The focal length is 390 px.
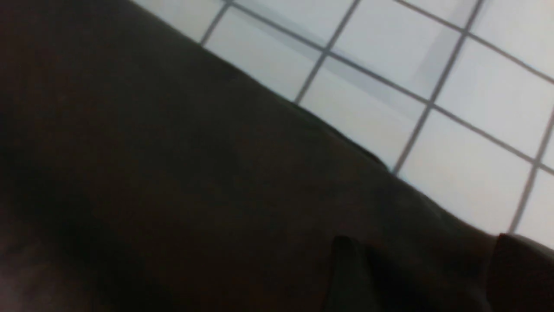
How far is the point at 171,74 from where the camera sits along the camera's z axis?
0.511 ft

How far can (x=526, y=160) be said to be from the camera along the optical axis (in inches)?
6.06

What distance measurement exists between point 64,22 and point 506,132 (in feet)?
0.60

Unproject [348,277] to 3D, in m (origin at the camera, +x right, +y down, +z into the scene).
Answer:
(0.014, 0.026, 0.089)

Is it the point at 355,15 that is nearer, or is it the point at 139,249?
the point at 139,249

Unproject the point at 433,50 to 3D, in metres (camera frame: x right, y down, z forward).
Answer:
(0.062, -0.047, 0.166)

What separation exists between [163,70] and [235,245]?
0.243ft

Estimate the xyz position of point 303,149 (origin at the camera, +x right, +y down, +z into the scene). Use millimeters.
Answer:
(7, -5, 149)

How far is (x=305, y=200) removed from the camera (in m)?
0.14

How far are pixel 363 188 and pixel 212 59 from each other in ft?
0.26

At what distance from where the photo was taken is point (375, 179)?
0.15 metres

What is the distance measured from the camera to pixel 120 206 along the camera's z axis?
5.58 inches

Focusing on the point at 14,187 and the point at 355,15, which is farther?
the point at 355,15

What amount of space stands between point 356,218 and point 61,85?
4.85 inches

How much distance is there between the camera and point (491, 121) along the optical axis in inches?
6.22

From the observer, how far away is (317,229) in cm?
14.1

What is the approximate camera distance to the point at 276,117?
15.3 centimetres

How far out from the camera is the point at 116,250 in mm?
138

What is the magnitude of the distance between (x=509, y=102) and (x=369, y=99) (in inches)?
2.23

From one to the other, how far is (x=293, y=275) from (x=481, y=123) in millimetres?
96
